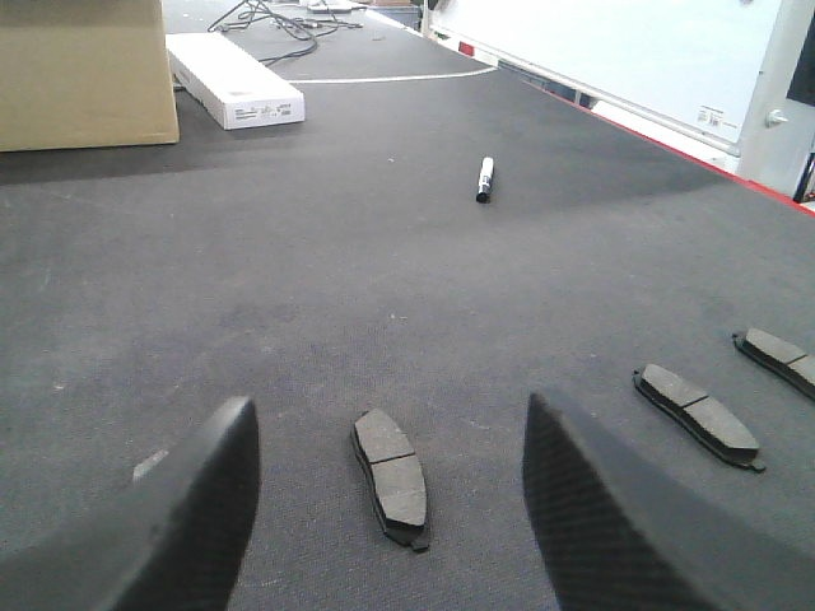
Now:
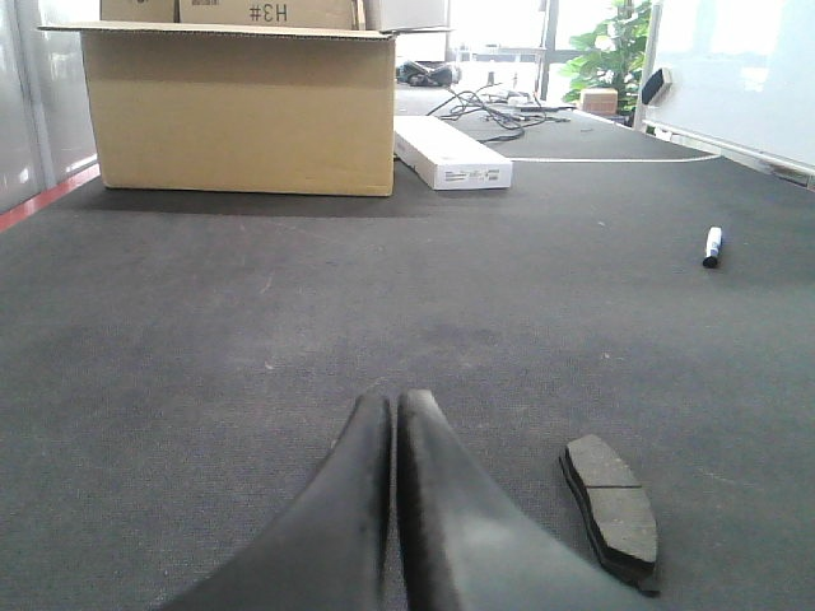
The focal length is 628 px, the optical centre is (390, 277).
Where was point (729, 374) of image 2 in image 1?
[491, 319]
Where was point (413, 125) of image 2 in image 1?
[195, 47]
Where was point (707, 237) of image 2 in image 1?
[480, 169]
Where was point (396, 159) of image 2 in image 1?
[181, 93]
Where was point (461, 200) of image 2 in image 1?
[254, 142]
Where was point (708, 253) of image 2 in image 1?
[480, 189]
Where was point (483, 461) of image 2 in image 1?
[283, 452]
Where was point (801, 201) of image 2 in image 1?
[561, 117]
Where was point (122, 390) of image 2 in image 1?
out of view
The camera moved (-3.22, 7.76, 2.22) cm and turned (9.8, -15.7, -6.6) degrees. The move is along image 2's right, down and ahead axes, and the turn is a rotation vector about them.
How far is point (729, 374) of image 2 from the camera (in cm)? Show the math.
In image 1: (491, 319)
Lens distortion: small
Without the rotation = (491, 319) rotated by (-9.8, 15.7, 6.6) degrees = (674, 462)
Shift in y = 462 - 374 = 88 px
Pixels from centre = 462 - 277 = 185 px
Depth = (focal length * move down - pixels from centre * move ahead) / shift = (628 * 7.76 - 185 * 2.22) / 88 = (4873.28 - 410.7) / 88 = 4462.58 / 88 = 50.7 cm
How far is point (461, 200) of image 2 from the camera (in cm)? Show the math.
In image 1: (254, 142)
Lens distortion: small
Without the rotation = (254, 142) rotated by (-9.8, 15.7, 6.6) degrees = (439, 249)
Shift in y = 249 - 200 = 49 px
Pixels from centre = 249 - 277 = -28 px
Depth = (focal length * move down - pixels from centre * move ahead) / shift = (628 * 7.76 - (-28) * 2.22) / 49 = (4873.28 - (-62.16)) / 49 = 4935.44 / 49 = 100.7 cm
